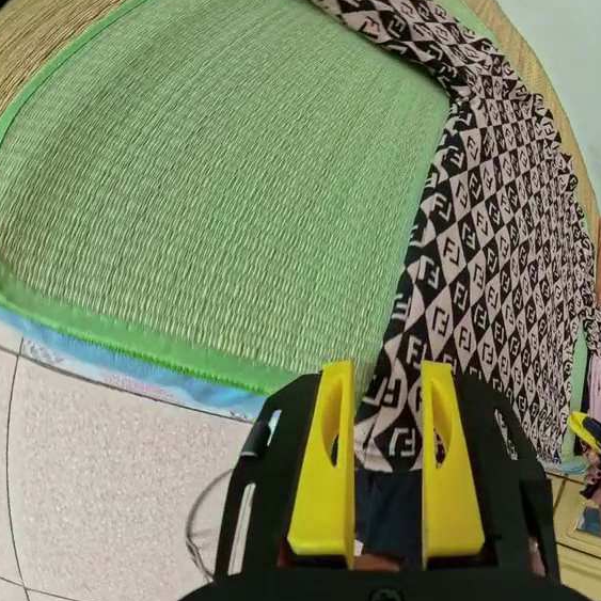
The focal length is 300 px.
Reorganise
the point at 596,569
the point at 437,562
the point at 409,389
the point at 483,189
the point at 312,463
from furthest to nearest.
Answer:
1. the point at 596,569
2. the point at 483,189
3. the point at 409,389
4. the point at 312,463
5. the point at 437,562

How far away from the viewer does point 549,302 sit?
414 mm

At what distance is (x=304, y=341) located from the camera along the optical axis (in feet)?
0.620

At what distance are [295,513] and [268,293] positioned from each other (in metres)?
0.135

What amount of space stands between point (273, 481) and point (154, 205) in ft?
0.497

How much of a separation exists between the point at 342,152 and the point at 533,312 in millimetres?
381

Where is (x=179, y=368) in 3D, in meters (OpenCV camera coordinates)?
(-0.066, 0.033, 0.156)

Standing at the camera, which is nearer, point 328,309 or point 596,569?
point 328,309

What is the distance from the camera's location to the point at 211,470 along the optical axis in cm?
64.9

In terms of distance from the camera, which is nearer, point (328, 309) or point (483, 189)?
point (328, 309)

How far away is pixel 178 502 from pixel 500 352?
2.483 ft

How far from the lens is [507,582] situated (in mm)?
29

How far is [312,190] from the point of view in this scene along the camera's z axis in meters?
0.205

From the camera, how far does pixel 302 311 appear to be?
0.191m

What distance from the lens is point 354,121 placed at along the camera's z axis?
230mm

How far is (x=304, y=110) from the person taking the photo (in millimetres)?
210

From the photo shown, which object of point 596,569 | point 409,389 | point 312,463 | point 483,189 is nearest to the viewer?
point 312,463

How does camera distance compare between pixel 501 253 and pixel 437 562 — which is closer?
pixel 437 562

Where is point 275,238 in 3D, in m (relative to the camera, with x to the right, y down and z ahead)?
(-0.016, -0.038, 0.190)

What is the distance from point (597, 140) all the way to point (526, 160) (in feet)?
2.183

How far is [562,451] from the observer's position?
46.0 centimetres

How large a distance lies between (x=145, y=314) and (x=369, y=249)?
0.510ft

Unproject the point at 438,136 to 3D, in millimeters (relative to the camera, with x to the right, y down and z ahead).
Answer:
(130, -182, 278)
